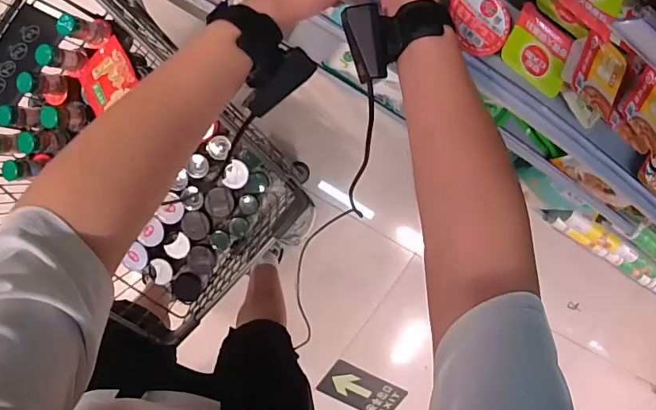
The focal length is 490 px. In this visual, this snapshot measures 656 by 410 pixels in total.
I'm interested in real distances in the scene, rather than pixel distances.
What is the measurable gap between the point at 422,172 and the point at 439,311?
111 millimetres

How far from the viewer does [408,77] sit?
40.7cm

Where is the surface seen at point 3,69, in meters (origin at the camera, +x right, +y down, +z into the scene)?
(-0.591, -0.229, 0.723)

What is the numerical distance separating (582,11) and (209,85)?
1.341 ft

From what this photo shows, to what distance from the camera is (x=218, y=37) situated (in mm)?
332

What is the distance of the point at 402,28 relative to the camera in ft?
1.337

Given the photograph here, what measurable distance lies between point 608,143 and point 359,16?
388mm

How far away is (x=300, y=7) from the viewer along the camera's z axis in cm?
36.7

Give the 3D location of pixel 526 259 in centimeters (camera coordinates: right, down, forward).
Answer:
(14.9, 4.5, 34.5)

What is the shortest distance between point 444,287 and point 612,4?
39.6 cm

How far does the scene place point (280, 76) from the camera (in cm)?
39.7

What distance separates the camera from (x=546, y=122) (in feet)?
1.891

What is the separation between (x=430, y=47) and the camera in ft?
1.280

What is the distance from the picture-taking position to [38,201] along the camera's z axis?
27.3 cm

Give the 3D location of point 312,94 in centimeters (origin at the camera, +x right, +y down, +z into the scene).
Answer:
(-4.4, -32.2, 140.0)

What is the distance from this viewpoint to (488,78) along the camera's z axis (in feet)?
1.783
